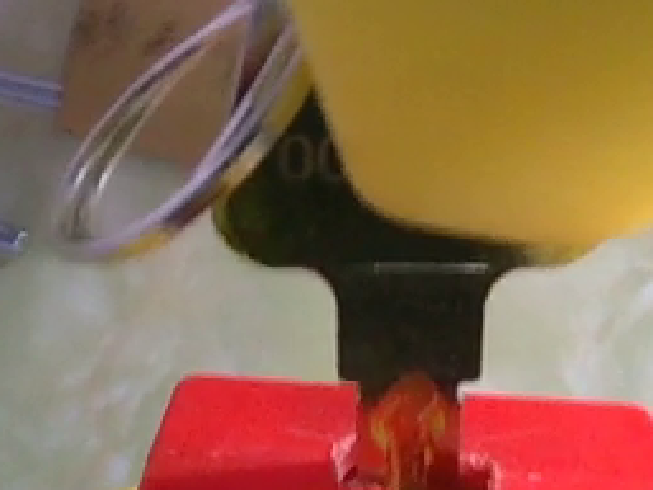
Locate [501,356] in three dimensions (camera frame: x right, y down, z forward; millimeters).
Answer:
(39, 24, 222)

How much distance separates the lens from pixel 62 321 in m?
0.228

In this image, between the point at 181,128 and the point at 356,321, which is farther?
the point at 181,128

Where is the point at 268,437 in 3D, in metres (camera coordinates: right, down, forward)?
(-0.004, 0.014, 0.076)

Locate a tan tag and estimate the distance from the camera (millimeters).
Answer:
(135, 16), 213 millimeters

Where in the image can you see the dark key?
[402,349]

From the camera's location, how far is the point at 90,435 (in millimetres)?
226

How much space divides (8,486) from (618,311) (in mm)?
139

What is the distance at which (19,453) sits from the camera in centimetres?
22.7

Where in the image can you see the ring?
(168, 161)

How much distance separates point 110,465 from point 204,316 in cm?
3.8

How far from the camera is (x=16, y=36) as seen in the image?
0.762 feet

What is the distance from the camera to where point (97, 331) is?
0.746ft

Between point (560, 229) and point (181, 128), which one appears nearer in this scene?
point (560, 229)

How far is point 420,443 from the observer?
7.2cm

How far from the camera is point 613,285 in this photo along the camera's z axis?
221 millimetres

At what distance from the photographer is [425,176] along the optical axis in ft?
0.173

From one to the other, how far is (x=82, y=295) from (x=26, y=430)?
3.1 centimetres
